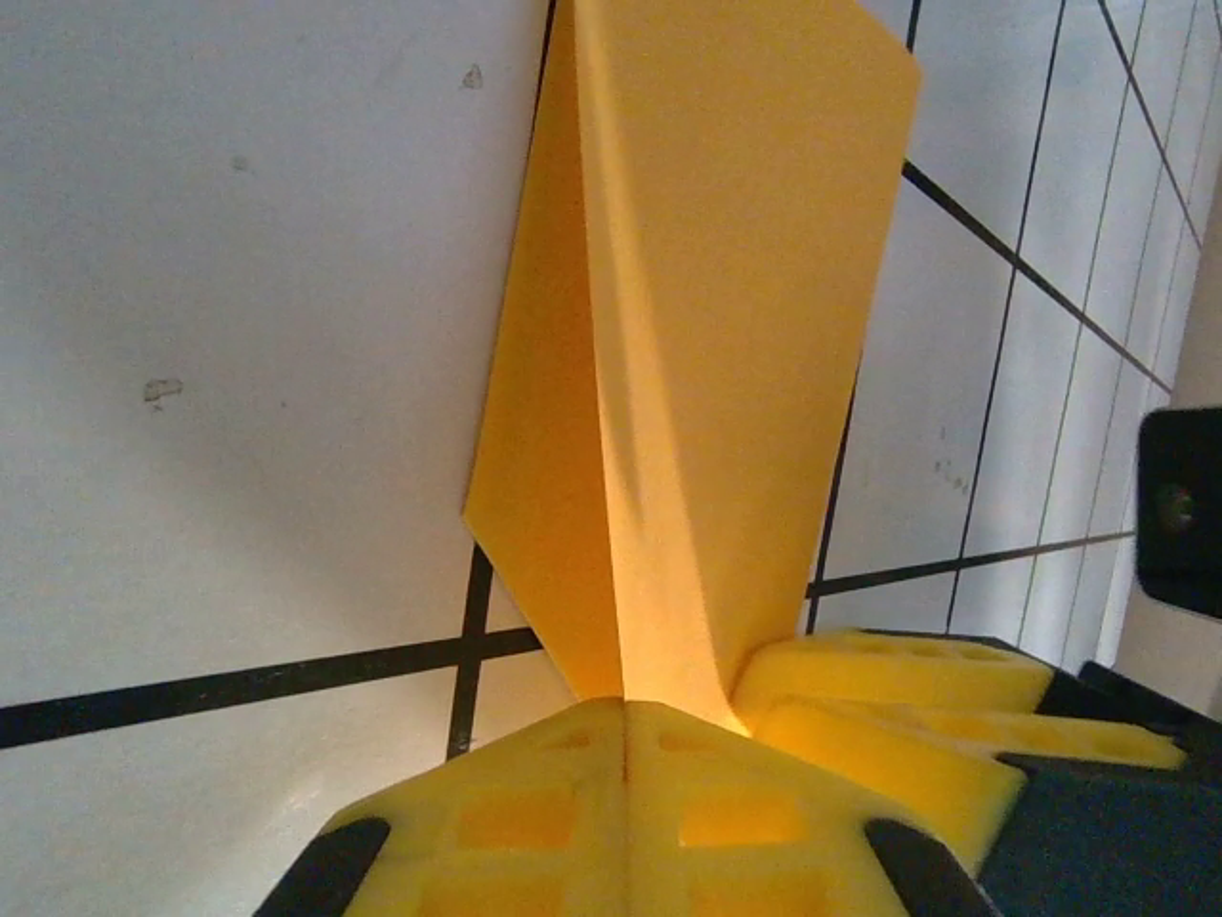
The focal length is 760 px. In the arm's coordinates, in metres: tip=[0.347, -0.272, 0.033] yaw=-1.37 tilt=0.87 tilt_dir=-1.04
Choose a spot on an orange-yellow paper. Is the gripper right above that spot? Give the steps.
Orange-yellow paper: at (718, 144)
Going straight down, the gripper lands at: (500, 678)
Gap right in the image ≈ 0.045 m
Gap up in the image ≈ 0.078 m
Image right, in the arm's axes = (cos(yaw), sin(yaw)) = (cos(-1.37), sin(-1.37)) = (0.199, -0.980)
Image up, in the arm's axes = (-sin(yaw), cos(yaw)) = (0.980, 0.199)
Move = gap right × image right + gap up × image up = 0.045 × (0.199, -0.980) + 0.078 × (0.980, 0.199) = (0.085, -0.029) m
Target = tip + move = (0.347, -0.272) + (0.085, -0.029) = (0.432, -0.301) m
Distance to move = √(0.085² + (-0.029)²) = 0.090 m
Lined up (within 0.02 m)? 0.090 ≥ 0.02, so no
